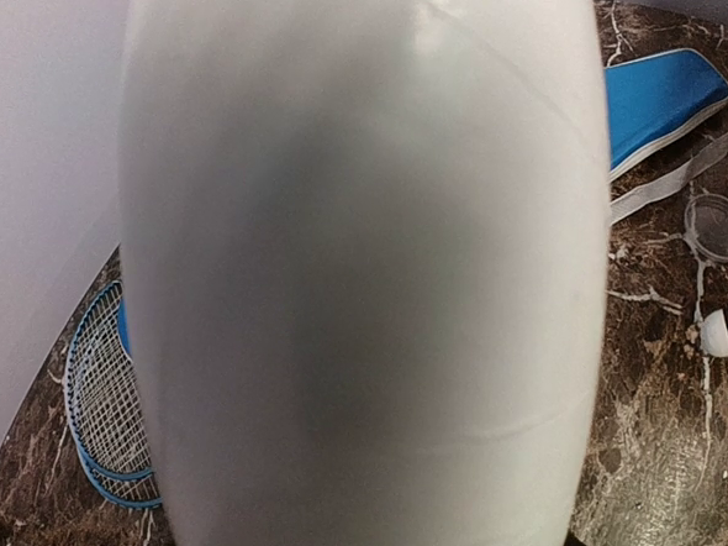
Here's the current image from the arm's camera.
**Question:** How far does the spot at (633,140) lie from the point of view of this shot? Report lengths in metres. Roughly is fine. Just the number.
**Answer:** 0.31

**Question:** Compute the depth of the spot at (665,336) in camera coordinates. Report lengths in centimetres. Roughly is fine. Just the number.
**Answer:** 25

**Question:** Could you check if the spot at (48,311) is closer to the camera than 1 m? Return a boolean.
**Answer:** true

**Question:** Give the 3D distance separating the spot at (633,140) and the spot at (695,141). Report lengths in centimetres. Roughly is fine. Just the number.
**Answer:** 8

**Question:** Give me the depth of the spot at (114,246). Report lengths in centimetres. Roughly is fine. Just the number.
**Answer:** 52

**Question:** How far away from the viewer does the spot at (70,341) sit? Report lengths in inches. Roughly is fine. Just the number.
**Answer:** 17

